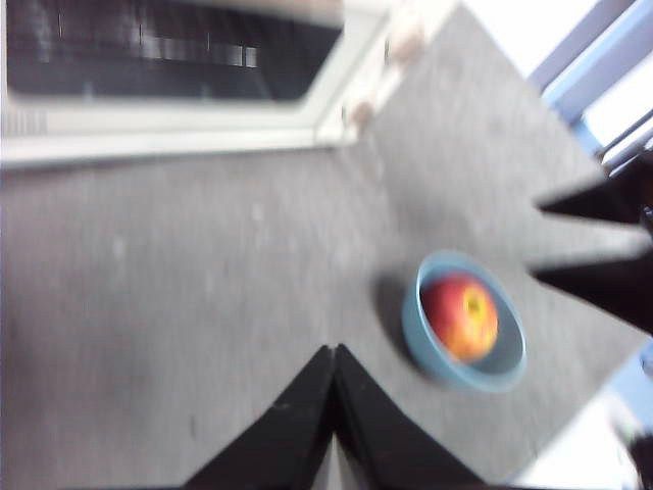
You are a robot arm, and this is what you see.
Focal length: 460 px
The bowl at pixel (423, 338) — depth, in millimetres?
~390 mm
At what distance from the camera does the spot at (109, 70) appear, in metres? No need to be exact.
~0.30 m
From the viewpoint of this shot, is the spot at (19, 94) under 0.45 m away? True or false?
true
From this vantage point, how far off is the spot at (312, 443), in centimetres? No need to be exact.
~9 cm
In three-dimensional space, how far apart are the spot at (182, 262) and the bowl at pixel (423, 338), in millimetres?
~207 mm
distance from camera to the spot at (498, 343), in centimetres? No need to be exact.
~44 cm
